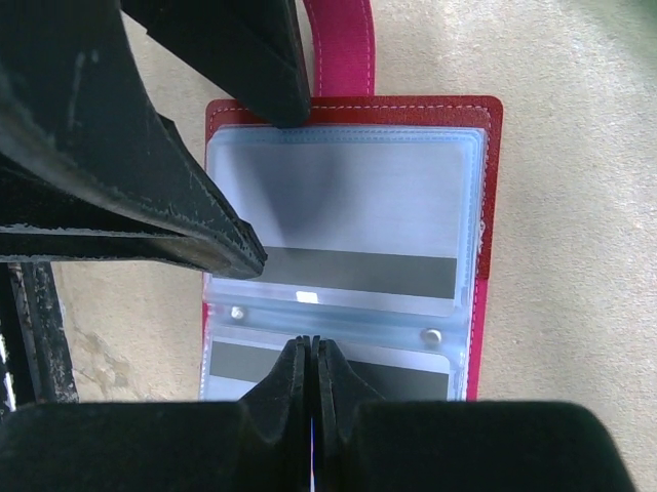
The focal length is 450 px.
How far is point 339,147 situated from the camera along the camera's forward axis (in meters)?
0.148

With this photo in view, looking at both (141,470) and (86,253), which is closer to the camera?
(141,470)

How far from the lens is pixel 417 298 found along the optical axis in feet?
0.472

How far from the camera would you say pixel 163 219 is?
7.6 cm

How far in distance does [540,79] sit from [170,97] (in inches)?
5.24

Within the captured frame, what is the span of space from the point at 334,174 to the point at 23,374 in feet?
0.590

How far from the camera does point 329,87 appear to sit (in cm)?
15.5

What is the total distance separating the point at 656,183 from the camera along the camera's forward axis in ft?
0.437

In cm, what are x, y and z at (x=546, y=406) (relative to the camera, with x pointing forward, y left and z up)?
(3.4, -1.7, -1.2)

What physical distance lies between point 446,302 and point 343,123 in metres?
0.067

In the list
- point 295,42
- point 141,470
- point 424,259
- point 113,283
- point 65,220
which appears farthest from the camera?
point 113,283

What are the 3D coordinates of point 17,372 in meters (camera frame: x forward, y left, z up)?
(0.206, 0.148, -0.060)

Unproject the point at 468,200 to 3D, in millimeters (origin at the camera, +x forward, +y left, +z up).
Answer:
(138, -43, 14)

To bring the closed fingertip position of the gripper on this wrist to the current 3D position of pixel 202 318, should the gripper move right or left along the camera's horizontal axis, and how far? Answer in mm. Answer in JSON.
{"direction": "left", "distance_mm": 45}

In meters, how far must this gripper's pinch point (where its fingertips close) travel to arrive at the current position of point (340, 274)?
0.021

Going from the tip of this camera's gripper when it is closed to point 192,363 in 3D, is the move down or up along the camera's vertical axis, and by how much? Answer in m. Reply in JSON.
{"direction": "down", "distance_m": 0.020}

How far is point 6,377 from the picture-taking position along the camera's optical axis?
206mm

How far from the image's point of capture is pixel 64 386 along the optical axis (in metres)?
0.200

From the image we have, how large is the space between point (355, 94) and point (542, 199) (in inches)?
2.75

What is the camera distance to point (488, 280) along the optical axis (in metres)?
0.145

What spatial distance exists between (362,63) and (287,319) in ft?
0.299

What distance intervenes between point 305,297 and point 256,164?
0.050 meters

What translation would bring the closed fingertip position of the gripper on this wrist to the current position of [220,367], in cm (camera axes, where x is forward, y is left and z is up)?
(1.7, 3.6, -1.7)

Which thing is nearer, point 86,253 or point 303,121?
point 86,253

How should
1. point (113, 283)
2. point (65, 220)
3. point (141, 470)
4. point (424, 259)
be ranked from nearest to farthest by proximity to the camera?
point (141, 470) < point (65, 220) < point (424, 259) < point (113, 283)

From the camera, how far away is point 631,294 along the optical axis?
0.137 metres

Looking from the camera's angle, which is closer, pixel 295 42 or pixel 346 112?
pixel 295 42
